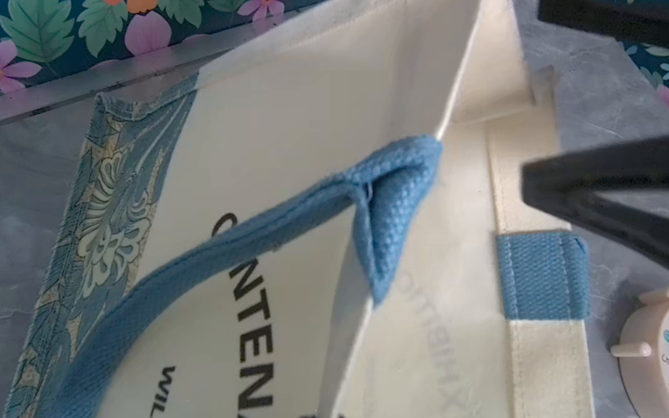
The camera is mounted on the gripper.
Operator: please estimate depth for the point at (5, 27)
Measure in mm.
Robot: 288
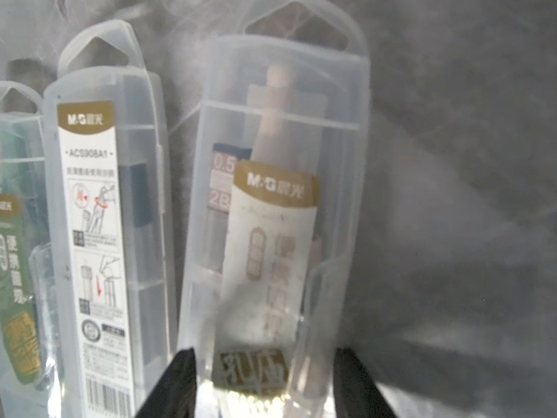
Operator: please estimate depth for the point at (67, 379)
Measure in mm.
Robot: 127
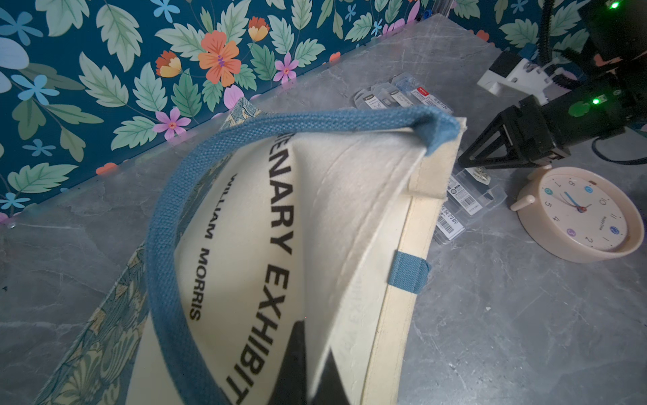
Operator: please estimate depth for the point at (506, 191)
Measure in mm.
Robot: 362
